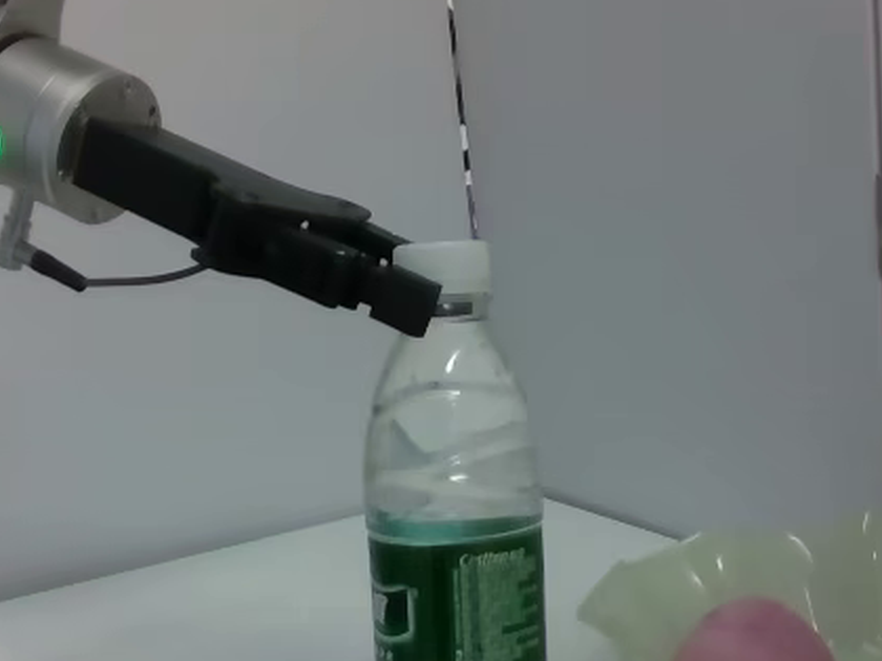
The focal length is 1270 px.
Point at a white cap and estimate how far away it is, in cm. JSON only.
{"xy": [460, 265], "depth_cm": 44.4}
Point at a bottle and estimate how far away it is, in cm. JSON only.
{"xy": [450, 460], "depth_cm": 44.1}
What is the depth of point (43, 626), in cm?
77.2
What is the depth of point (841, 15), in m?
0.588
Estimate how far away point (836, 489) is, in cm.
65.2
